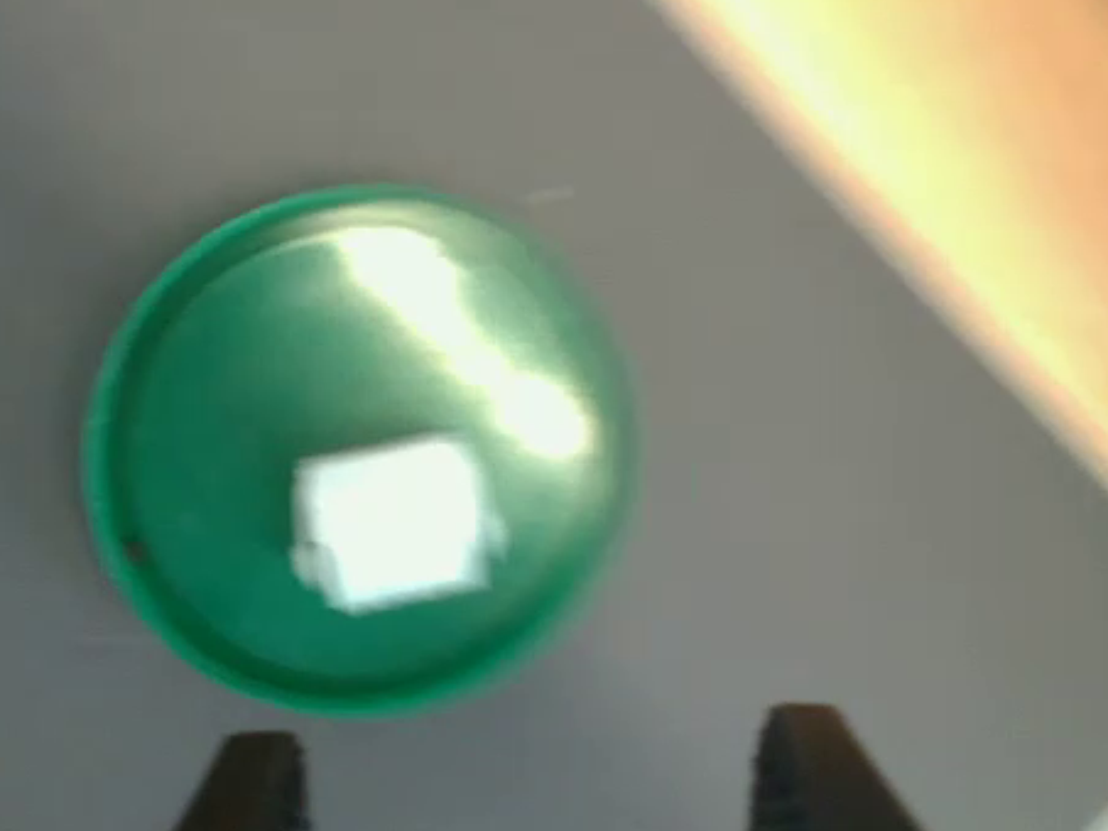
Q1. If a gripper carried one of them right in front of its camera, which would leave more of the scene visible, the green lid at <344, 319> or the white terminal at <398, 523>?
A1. the white terminal

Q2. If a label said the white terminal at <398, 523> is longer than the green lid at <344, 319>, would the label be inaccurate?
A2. yes

